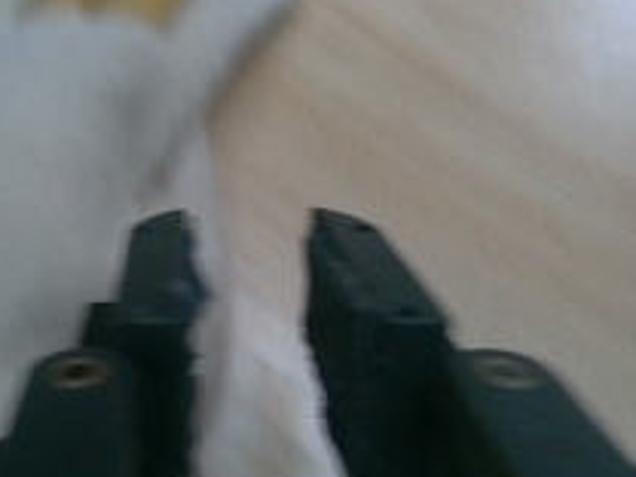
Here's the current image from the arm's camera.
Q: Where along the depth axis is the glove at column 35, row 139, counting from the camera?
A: Approx. 5.7 inches
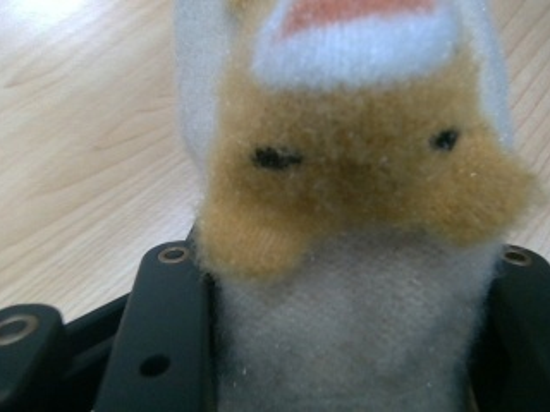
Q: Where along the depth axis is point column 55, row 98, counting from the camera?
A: Approx. 7.4 inches
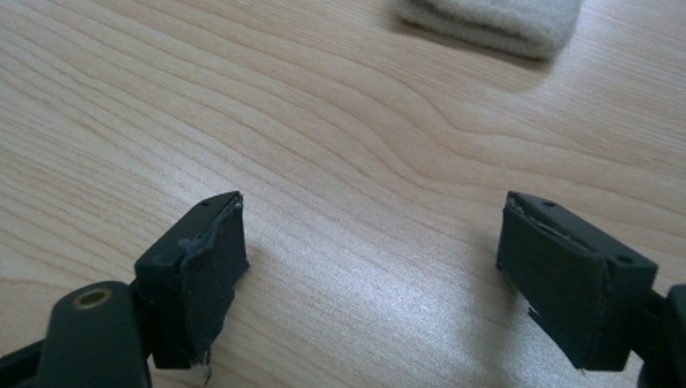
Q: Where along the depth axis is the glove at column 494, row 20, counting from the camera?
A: Approx. 5.5 inches
